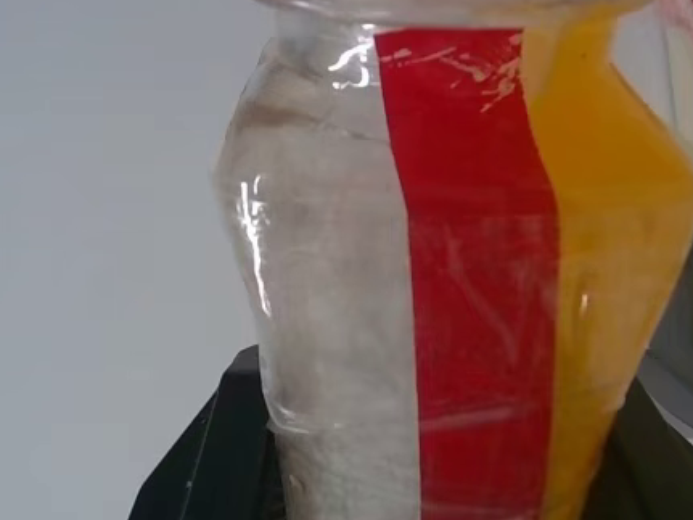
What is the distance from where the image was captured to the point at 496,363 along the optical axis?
5.8cm

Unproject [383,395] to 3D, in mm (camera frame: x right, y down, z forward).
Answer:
(4, 13, 61)

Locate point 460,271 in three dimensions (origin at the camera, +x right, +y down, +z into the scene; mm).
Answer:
(10, 1, 55)

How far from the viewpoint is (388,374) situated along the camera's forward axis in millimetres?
60

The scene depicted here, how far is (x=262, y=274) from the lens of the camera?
61mm

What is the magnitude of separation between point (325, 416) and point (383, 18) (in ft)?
0.126

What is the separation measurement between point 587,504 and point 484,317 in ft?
0.089

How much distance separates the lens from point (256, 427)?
6.7cm

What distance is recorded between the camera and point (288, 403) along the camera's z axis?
6.5 cm

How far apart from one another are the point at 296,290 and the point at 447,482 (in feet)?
0.080

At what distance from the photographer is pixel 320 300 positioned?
0.059m

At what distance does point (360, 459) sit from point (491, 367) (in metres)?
0.017

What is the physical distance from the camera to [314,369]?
0.062 meters

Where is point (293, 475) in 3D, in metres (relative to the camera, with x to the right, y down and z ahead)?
(-0.006, 0.023, 0.067)

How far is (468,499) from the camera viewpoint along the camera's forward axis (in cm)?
6.3

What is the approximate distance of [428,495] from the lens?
0.063 meters

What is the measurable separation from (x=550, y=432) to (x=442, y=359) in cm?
1.4
